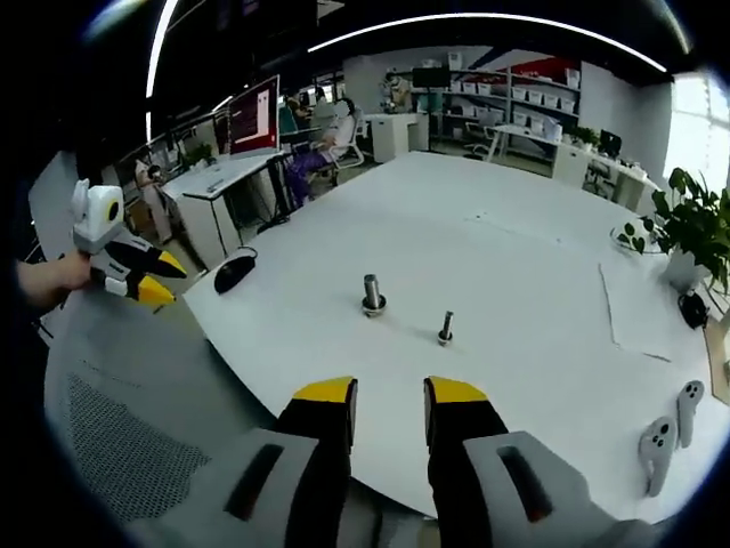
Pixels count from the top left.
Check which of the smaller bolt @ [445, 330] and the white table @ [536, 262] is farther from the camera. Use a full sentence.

Of the smaller bolt @ [445, 330] and the white table @ [536, 262], the more distant from the viewpoint is the white table.

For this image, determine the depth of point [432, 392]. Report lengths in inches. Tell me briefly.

Looking through the camera, point [432, 392] is about 4 inches away.

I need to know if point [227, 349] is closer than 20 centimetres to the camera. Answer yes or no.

no

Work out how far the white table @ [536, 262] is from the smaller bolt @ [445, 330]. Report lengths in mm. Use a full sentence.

Going straight from the white table @ [536, 262] to the smaller bolt @ [445, 330] covers 289 millimetres.

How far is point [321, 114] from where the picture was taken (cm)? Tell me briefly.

In camera coordinates, point [321, 114] has a depth of 313 centimetres.

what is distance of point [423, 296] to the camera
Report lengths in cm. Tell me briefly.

The camera is separated from point [423, 296] by 39 centimetres.

